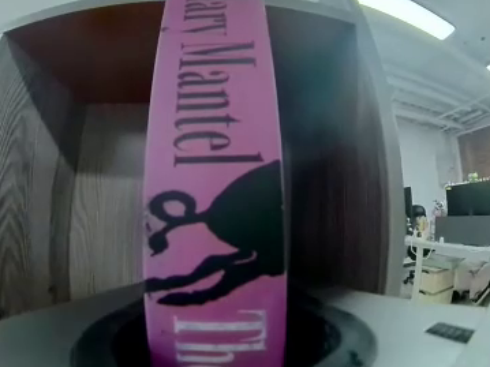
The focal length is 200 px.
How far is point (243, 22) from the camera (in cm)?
8.1
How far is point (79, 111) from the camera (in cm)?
20.2
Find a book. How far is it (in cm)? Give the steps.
Position in the image: (213, 131)
Edge pixels: (143, 239), (287, 239)
Size in the image = 287 - 143 = 144 px
Physical size ~ 4.7 cm
Distance = focal length * physical size / size in the image = 200 * 4.7 / 144 = 6.5 cm
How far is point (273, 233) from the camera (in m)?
0.06
